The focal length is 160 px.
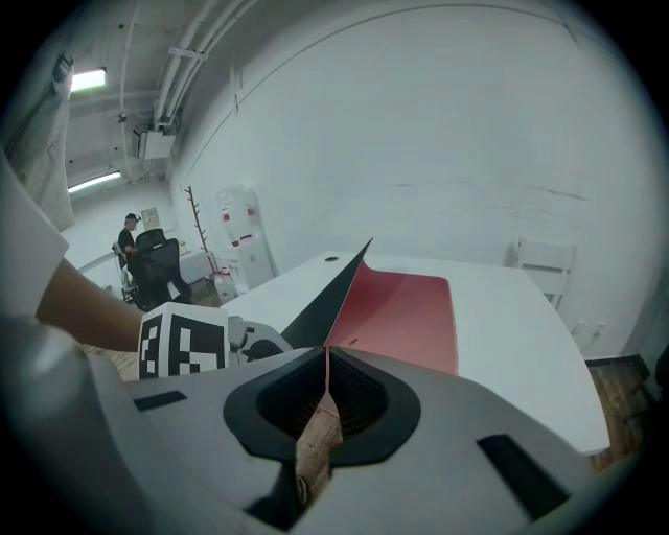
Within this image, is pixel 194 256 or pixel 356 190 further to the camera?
pixel 194 256

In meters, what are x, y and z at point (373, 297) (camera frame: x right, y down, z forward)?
(0.106, 0.068, 0.398)

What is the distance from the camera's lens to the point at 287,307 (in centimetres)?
41.0

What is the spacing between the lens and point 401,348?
0.243 meters

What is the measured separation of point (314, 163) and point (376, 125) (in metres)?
0.395

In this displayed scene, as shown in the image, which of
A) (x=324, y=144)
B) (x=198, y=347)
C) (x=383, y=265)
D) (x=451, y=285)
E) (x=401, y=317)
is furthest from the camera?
(x=324, y=144)

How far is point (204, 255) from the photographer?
6.283 feet

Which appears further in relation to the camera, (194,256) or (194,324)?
(194,256)

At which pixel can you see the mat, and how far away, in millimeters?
(402, 308), 339 millimeters

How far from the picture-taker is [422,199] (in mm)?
618

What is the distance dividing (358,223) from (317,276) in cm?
41.9

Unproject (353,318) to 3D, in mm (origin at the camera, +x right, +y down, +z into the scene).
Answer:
(47, 103, 335)

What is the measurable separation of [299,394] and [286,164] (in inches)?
45.42

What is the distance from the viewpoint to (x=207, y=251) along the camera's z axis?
190.9 cm

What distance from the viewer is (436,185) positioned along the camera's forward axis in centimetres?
56.5

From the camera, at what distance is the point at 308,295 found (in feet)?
1.504

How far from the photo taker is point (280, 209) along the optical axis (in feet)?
3.489

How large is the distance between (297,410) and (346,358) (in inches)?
1.64
